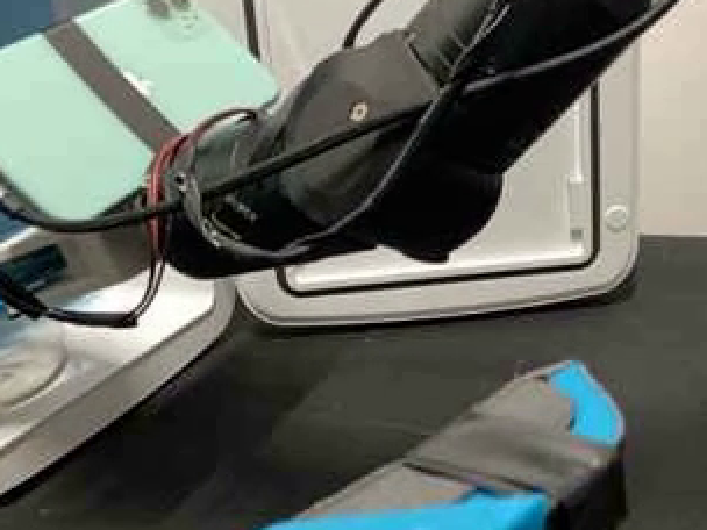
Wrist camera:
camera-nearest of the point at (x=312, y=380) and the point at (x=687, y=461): The point at (x=687, y=461)
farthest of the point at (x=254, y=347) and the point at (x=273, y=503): The point at (x=254, y=347)
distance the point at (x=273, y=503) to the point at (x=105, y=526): 8 centimeters
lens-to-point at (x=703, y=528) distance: 43 centimeters
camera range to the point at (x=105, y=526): 48 centimeters
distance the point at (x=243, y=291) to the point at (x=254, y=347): 4 centimeters
